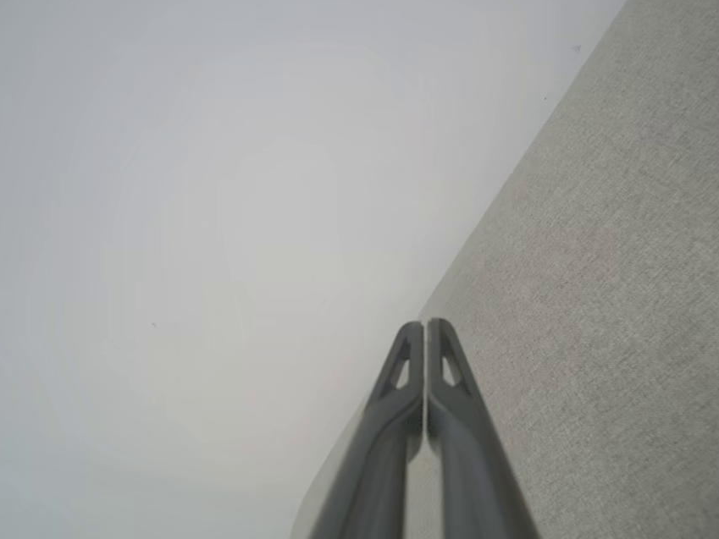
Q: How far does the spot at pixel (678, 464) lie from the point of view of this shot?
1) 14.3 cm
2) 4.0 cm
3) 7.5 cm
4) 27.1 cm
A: 1)
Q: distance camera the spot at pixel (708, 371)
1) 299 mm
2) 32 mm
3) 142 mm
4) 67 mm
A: 3)
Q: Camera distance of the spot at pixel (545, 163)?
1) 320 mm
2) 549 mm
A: 1)
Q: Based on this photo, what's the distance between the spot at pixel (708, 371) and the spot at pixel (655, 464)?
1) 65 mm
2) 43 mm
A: 2)
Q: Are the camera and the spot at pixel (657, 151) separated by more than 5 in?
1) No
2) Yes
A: 2)
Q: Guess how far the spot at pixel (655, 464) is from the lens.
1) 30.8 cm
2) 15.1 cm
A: 2)
